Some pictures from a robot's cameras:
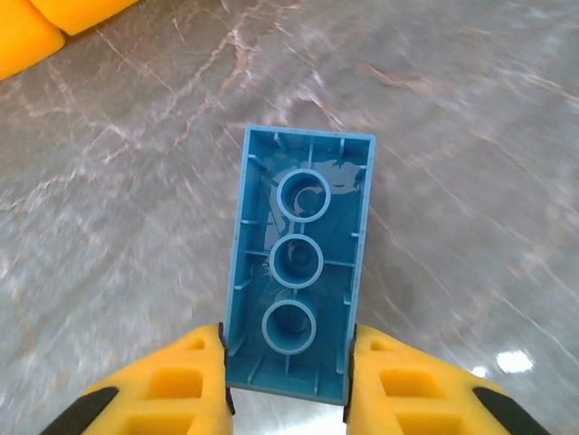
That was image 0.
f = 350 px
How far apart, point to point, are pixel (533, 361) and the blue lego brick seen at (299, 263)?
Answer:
0.082m or so.
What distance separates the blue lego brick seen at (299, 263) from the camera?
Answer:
That's 0.101m.
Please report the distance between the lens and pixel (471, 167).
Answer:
Depth: 0.112m.
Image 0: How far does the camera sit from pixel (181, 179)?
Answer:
It's 0.126m away.
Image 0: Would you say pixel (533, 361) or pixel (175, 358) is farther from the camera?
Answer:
I'd go with pixel (533, 361).
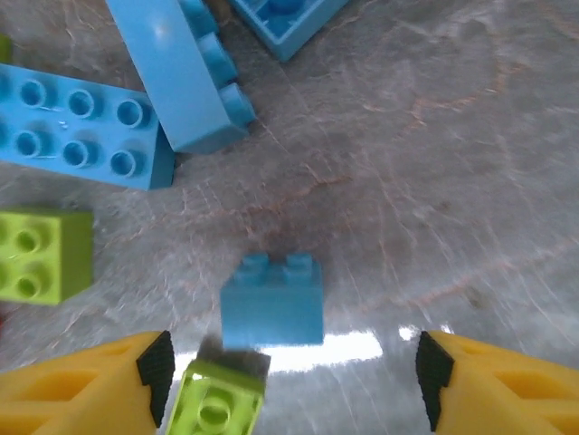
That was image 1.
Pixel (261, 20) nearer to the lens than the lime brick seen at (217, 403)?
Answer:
yep
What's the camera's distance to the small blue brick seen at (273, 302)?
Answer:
0.108m or so.
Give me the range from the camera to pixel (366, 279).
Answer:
I'd say 0.138m.
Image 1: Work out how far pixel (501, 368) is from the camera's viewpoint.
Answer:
It's 0.070m away.
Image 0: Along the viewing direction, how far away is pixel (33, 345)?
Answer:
Looks like 0.135m.
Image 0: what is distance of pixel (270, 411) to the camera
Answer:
Roughly 0.123m from the viewpoint.
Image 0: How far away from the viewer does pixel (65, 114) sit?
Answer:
The camera is 0.132m from pixel (65, 114).
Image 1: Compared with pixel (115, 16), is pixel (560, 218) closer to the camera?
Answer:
nope
